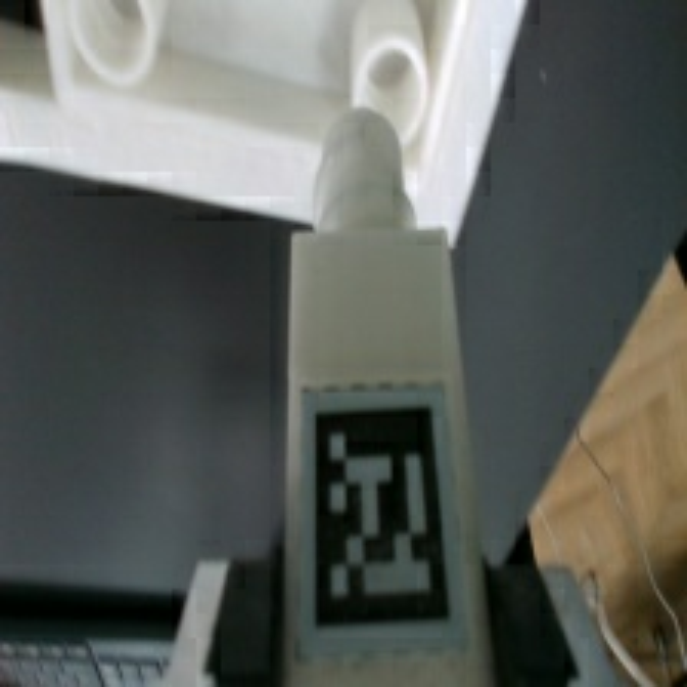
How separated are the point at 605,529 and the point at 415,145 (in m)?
1.97

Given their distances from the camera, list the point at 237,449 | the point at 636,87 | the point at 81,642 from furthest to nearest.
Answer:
the point at 81,642 → the point at 237,449 → the point at 636,87

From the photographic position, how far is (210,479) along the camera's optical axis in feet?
1.27

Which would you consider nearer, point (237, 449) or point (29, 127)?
point (29, 127)

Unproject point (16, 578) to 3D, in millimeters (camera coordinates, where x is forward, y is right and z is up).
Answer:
(447, -306, -124)

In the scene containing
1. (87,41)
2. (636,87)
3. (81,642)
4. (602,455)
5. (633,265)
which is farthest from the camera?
(602,455)

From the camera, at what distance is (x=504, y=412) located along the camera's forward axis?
0.36 meters

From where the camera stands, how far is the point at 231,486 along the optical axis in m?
0.39

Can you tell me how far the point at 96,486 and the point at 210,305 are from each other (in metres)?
0.16

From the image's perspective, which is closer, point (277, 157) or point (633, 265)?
point (277, 157)

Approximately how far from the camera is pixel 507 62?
0.782 ft

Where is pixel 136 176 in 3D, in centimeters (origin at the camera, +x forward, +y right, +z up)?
(22.8, -9.9, 4.3)

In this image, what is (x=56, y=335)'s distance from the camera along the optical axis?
0.31 metres

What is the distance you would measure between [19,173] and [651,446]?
1.93m

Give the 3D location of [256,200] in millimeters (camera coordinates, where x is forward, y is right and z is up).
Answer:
(236, -45, 38)

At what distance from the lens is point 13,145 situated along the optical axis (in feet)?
0.73

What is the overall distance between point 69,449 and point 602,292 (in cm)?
38.0

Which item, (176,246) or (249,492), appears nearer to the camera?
(176,246)

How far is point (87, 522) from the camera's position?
0.41 m

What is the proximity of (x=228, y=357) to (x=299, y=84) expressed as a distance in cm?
13.1

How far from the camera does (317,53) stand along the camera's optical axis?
231mm

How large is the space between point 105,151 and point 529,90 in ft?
0.67

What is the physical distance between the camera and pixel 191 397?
34.1 cm
